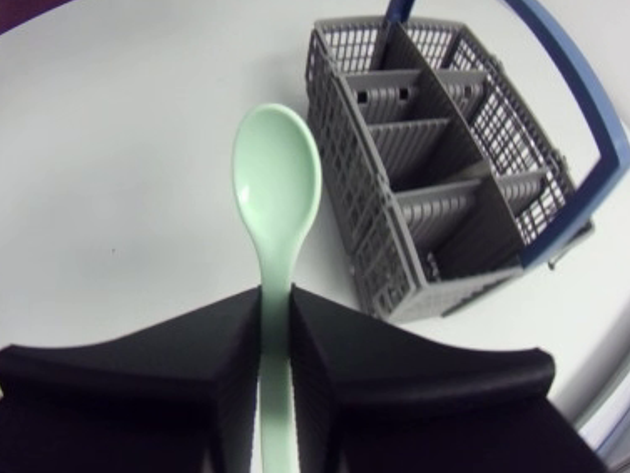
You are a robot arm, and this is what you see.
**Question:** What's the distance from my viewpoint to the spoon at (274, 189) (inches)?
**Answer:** 3.8 in

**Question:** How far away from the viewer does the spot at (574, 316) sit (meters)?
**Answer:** 0.311 m

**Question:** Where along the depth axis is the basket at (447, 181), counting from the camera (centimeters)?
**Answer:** 23.9 cm

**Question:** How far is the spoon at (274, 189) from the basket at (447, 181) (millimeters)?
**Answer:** 174 mm

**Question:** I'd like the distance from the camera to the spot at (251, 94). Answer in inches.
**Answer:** 14.8 in

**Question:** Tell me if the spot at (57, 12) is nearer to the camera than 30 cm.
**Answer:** no

